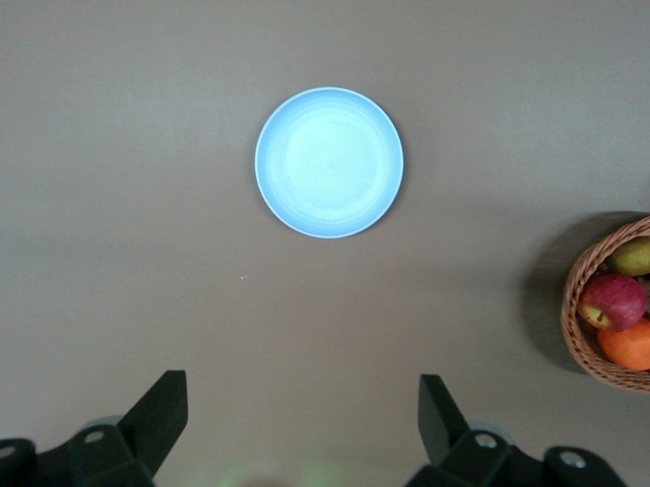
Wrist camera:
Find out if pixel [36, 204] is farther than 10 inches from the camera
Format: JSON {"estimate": true}
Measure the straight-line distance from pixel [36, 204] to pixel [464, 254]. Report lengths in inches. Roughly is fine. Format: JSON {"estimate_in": 25}
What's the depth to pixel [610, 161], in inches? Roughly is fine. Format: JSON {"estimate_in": 21}
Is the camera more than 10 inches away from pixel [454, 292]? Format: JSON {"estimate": true}
